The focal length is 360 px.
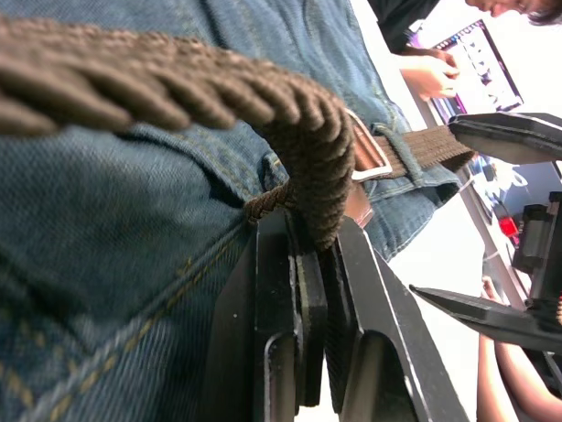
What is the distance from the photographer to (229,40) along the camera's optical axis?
0.141m

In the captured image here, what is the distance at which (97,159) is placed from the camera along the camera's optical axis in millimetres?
74

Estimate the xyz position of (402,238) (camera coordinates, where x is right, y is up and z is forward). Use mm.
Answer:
(68, -15, 202)

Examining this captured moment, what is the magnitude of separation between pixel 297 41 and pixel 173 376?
18.3 cm

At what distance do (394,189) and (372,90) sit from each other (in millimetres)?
122

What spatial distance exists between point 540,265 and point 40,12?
21.7cm

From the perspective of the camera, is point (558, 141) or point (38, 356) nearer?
point (38, 356)

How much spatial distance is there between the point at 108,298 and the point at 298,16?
0.203 meters

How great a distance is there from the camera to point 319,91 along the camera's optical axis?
0.181 ft

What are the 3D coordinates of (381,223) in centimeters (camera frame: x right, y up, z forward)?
(5.3, -0.7, 19.0)

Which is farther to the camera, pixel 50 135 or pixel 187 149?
pixel 187 149

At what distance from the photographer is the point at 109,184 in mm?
75

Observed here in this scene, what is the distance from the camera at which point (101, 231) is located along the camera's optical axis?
0.074 metres

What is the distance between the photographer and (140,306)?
77 mm

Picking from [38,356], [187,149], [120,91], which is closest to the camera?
[120,91]

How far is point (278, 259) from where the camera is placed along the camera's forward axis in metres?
0.069

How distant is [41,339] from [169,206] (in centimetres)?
3.7

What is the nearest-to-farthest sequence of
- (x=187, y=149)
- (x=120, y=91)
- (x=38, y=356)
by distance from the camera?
(x=120, y=91), (x=38, y=356), (x=187, y=149)

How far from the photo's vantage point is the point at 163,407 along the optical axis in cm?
7.4

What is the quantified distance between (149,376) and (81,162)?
4.6 cm

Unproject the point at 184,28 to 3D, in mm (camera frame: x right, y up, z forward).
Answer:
(-34, 64, 124)

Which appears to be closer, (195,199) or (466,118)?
(195,199)

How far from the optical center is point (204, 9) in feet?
0.447
